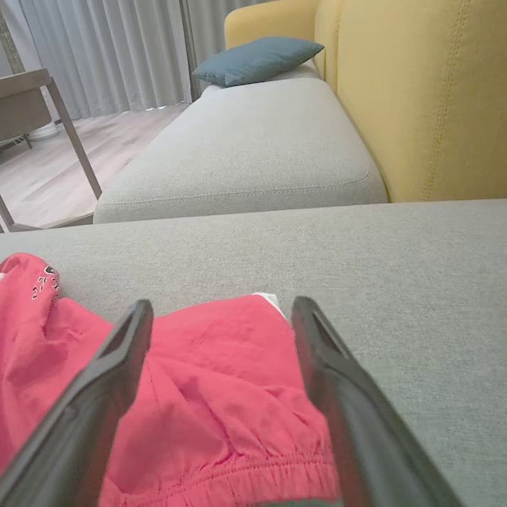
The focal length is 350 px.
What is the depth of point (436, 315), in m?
0.241
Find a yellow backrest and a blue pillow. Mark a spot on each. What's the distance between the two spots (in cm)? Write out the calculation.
Yellow backrest: at (503, 92), depth ≈ 40.2 cm
Blue pillow: at (268, 57), depth ≈ 148.2 cm
Difference in the image plane ≈ 75.1 cm
Depth difference = 148.2 − 40.2 = 108.0 cm
Total distance = √(difference in the image plane² + depth difference²) = √(75.1² + 108.0²) = 131.5 cm
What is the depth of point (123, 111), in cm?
368.1
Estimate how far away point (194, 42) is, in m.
3.217
